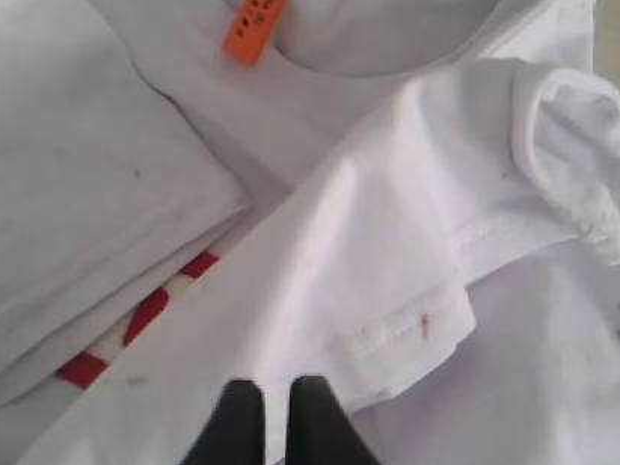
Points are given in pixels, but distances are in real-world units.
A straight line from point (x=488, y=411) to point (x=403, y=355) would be 3.2 centimeters long.
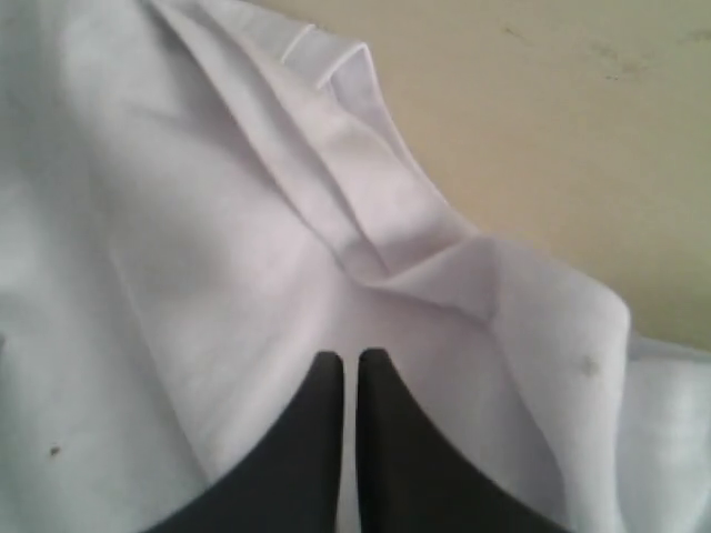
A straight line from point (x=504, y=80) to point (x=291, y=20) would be 7.7 centimeters long.
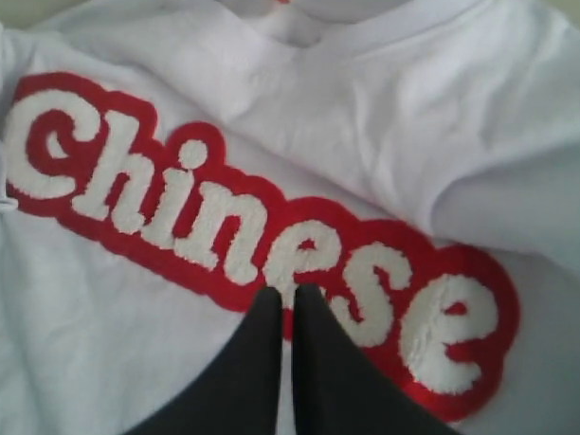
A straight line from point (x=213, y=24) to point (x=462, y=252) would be 16.3 centimeters long.
